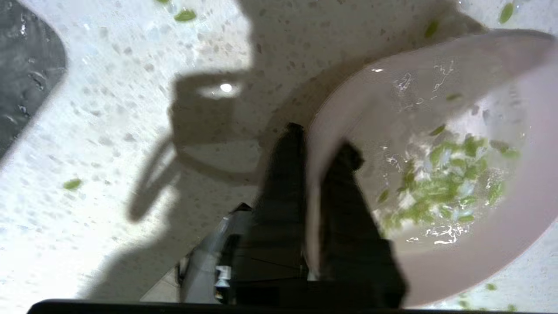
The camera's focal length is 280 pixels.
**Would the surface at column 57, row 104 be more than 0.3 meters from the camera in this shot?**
nope

